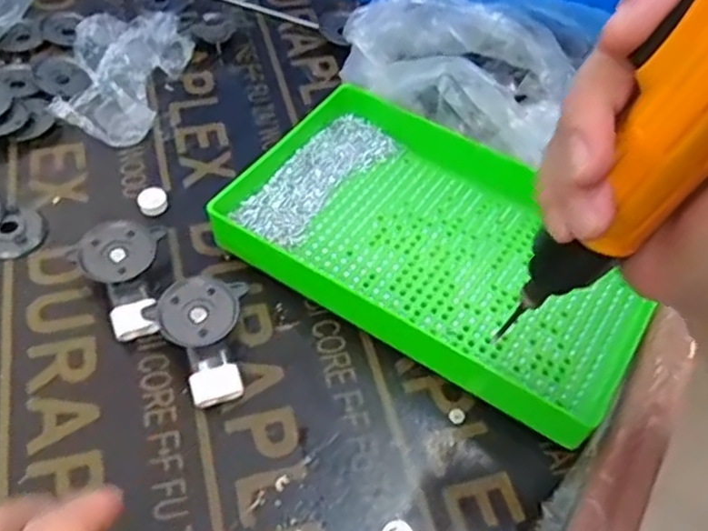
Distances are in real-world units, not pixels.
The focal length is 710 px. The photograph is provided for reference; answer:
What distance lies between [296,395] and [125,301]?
111 millimetres

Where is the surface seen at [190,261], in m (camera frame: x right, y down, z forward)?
(-0.102, -0.003, 0.441)

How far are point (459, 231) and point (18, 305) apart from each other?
0.267 metres

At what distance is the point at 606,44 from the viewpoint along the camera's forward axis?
0.695 ft

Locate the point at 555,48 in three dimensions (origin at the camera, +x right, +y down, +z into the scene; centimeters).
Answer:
(15.0, -16.2, 52.9)

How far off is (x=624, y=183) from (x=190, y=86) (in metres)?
0.395

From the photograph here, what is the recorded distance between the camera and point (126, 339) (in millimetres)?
398

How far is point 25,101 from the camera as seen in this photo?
0.511 meters

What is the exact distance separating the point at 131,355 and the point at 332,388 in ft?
0.376

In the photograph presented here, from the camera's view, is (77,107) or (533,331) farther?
(77,107)

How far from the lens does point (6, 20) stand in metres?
0.559

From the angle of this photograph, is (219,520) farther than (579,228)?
Yes

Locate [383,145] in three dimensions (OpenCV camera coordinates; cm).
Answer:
(2.0, -8.2, 48.5)

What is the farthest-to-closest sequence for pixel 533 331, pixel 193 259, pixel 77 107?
pixel 77 107 → pixel 193 259 → pixel 533 331

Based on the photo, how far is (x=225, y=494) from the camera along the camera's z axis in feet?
1.148

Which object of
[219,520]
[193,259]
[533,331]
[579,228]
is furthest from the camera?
[193,259]

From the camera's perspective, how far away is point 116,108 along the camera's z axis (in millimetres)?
512

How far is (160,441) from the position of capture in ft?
1.202

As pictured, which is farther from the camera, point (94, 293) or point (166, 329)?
point (94, 293)

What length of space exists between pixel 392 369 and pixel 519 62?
0.268m

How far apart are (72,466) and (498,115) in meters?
0.314

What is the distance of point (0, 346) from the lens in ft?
1.292

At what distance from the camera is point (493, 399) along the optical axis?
0.371 m
